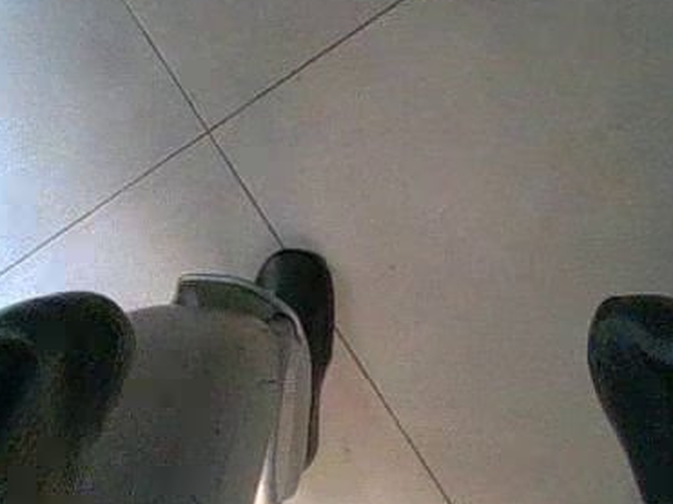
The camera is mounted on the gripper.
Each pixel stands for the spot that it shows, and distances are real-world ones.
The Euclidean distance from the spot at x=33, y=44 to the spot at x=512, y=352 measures 48cm.
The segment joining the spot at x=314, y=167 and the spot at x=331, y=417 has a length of 21cm.
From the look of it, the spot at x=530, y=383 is 62cm from the camera.
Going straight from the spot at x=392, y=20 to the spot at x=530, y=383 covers 32cm.
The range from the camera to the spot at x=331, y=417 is 63cm.
